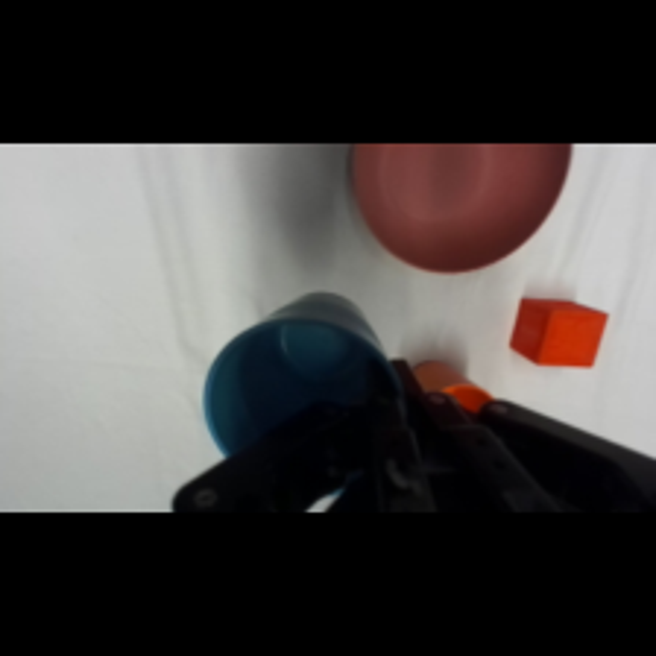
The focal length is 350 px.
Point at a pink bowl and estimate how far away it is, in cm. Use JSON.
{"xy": [446, 209], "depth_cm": 34.6}
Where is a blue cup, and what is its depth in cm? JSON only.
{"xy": [320, 347], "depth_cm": 20.9}
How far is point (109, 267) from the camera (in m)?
0.355
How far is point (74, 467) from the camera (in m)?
0.421
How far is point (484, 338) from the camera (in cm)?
39.3
